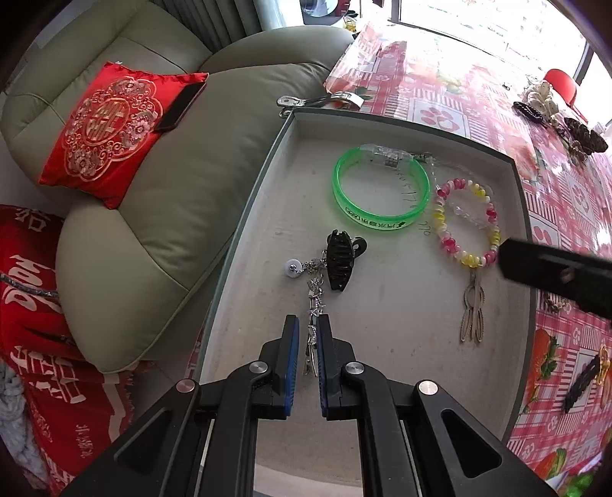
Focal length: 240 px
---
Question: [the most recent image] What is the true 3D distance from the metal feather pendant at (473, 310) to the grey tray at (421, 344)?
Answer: approx. 4.9 centimeters

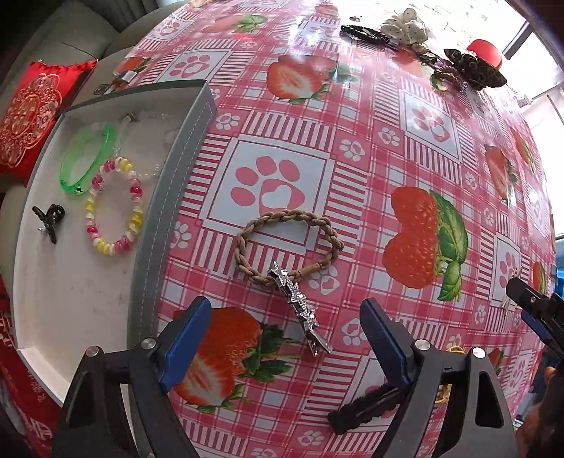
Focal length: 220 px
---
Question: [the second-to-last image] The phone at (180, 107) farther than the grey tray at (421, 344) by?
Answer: approx. 26.6 centimeters

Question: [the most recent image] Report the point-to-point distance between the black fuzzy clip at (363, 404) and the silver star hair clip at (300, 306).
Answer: approx. 9.2 centimeters

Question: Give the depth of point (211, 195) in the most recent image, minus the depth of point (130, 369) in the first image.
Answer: -34.2 centimeters

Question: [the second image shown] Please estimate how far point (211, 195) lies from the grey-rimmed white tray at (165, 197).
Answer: approx. 3.3 centimeters

